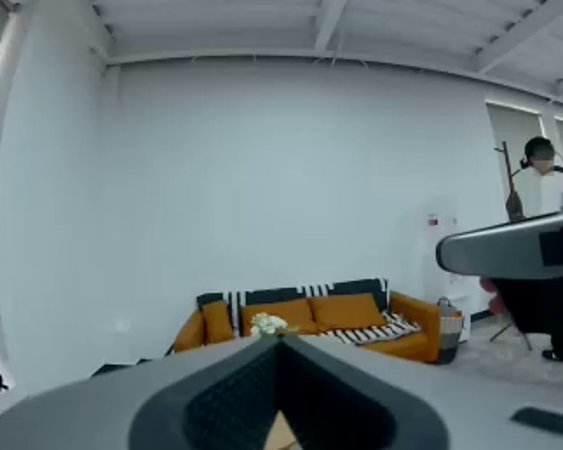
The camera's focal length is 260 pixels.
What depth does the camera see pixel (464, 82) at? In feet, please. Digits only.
7.9
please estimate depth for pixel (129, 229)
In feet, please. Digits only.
6.2
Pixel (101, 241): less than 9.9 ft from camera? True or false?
true
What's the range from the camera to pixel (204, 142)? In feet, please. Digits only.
6.6
